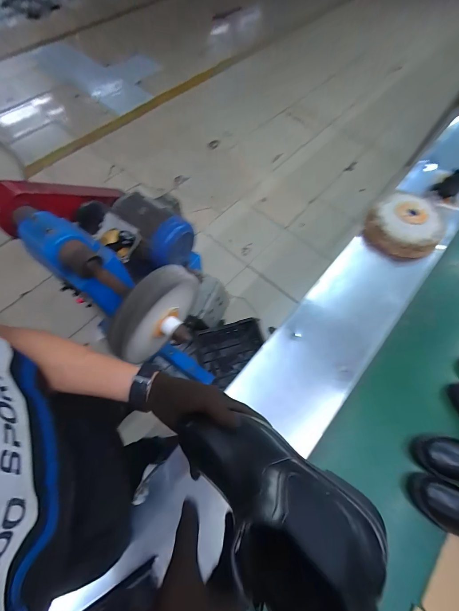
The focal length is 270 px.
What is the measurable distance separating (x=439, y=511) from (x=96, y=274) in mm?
942

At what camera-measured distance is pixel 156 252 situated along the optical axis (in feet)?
3.343

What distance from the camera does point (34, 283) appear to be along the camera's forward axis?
1.448 metres

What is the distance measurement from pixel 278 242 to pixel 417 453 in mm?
1279

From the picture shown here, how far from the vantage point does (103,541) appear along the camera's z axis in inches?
16.79

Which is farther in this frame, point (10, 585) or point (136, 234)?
point (136, 234)

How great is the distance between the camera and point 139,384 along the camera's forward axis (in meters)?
0.381

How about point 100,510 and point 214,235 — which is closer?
point 100,510

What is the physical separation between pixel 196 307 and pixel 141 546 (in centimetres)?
81.4

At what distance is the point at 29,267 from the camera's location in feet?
4.671

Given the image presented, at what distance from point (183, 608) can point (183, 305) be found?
488 mm

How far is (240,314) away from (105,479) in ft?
3.791

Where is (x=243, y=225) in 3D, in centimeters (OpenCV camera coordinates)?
(9.2, -52.5, 175.0)

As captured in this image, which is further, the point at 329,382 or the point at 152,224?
the point at 152,224

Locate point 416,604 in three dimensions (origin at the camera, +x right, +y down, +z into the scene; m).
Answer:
(0.364, 0.583, 0.517)

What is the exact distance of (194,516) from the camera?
28.7 centimetres

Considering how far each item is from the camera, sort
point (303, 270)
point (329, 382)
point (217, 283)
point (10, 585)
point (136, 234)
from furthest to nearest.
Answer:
point (303, 270) → point (217, 283) → point (136, 234) → point (329, 382) → point (10, 585)

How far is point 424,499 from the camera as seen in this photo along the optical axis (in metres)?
0.569

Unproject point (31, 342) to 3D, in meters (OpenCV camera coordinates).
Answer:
(-0.279, 0.052, 0.375)

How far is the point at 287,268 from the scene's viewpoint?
1.666 m

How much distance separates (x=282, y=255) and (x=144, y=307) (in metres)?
1.249

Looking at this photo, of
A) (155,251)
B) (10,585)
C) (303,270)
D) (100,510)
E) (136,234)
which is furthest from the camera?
(303,270)

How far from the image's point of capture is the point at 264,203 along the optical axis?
1911 mm
